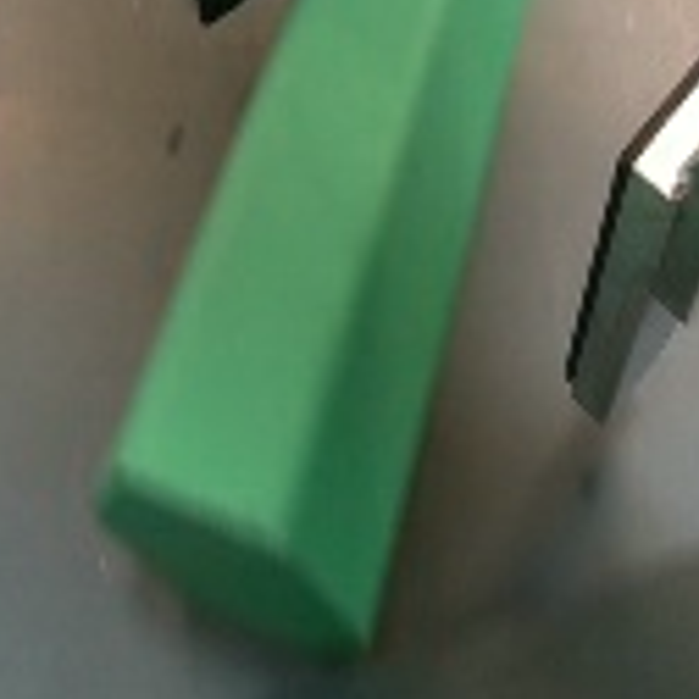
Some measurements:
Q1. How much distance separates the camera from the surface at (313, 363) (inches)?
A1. 4.3 inches

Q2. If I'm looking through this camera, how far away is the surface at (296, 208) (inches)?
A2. 4.7 inches

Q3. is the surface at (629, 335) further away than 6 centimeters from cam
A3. yes

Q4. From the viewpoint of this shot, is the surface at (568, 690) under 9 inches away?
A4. yes

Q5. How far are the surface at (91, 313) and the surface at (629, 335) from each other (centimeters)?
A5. 9.3 centimeters

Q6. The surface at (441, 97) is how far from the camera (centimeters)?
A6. 13.1 centimeters

